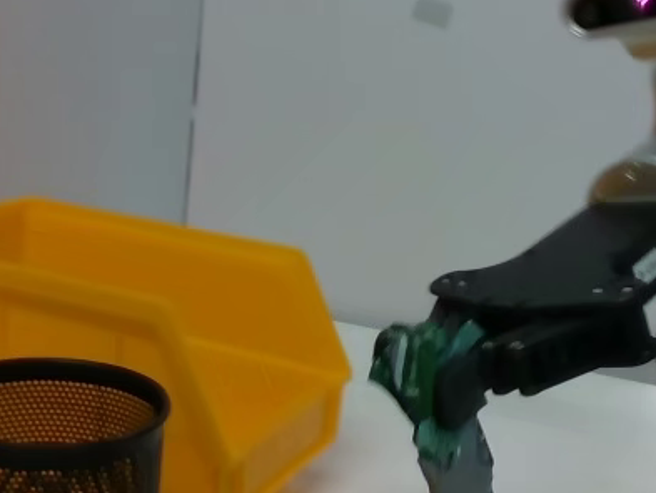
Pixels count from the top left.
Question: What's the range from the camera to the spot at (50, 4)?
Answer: Approximately 65.3 centimetres

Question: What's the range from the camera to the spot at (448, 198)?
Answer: Approximately 83.2 centimetres

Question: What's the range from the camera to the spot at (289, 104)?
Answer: Approximately 85.1 centimetres

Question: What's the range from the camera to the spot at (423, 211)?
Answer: Approximately 84.0 centimetres

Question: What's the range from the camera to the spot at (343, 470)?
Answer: Approximately 57.3 centimetres

